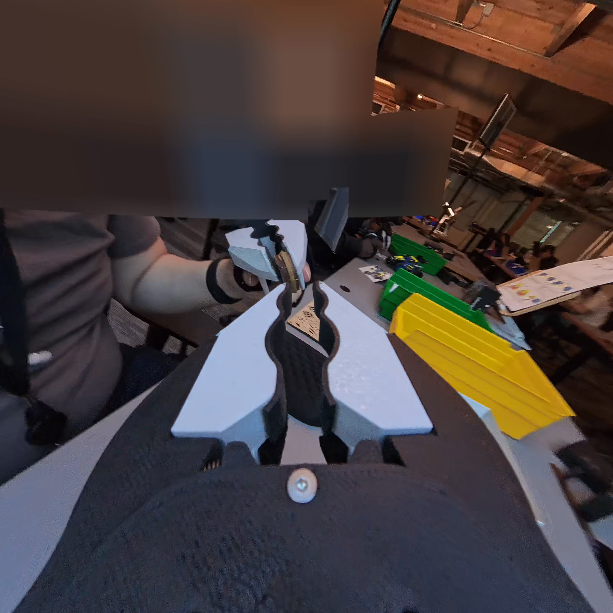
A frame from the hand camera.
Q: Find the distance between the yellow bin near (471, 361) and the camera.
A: Maybe 44.3 cm.
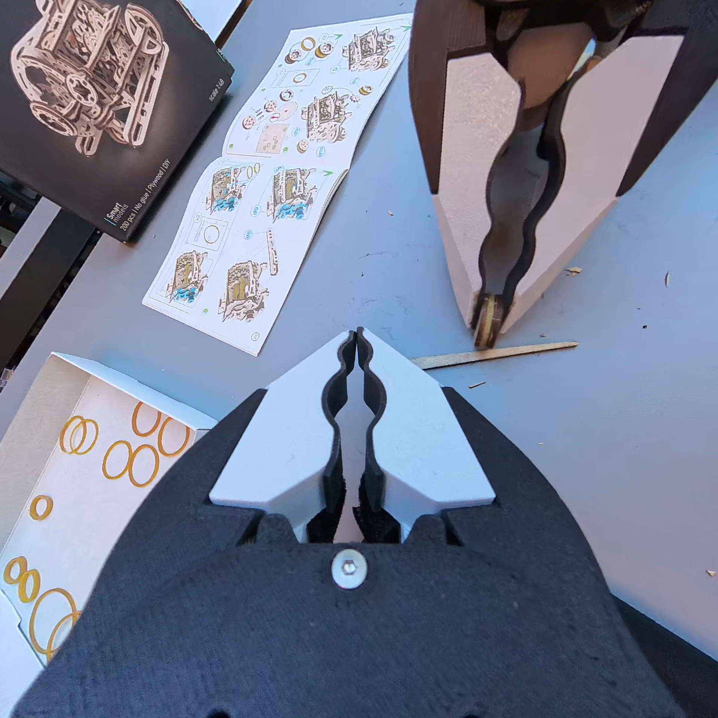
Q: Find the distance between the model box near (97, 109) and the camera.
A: Maybe 23.7 cm.
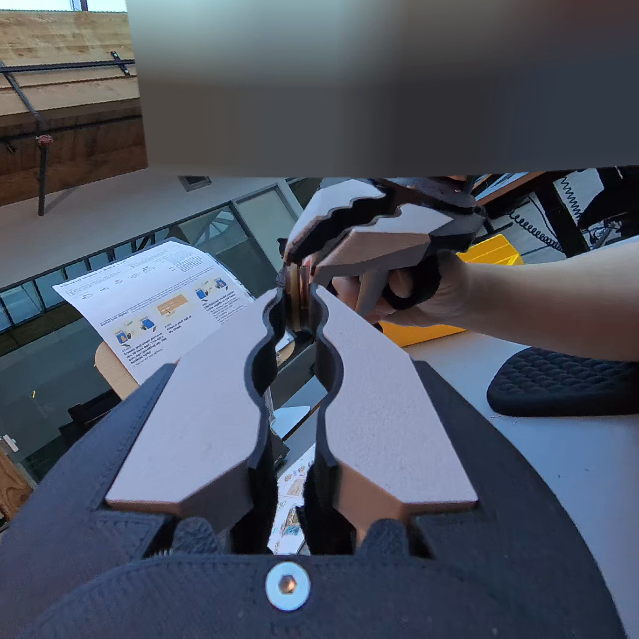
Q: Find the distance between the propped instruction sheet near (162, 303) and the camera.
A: Maybe 72.9 cm.
